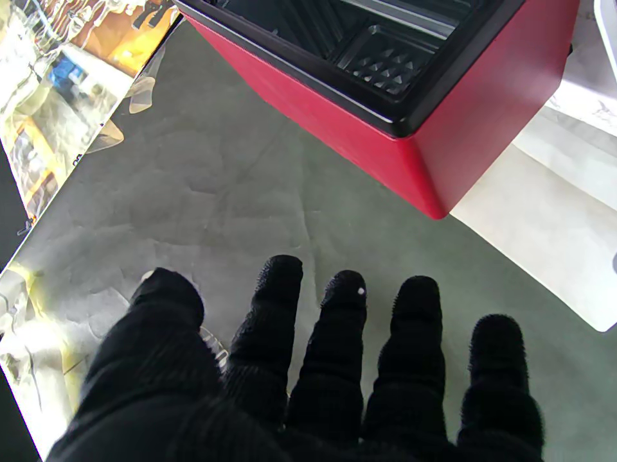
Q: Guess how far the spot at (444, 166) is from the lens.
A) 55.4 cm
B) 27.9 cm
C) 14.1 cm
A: B) 27.9 cm
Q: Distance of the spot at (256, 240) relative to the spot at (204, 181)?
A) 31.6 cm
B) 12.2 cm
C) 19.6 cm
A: C) 19.6 cm
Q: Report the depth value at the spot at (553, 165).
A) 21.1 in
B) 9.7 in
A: A) 21.1 in
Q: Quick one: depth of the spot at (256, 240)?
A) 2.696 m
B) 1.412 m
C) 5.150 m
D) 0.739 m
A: D) 0.739 m
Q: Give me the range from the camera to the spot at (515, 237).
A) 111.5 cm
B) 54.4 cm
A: B) 54.4 cm
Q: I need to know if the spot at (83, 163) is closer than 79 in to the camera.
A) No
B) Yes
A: B) Yes
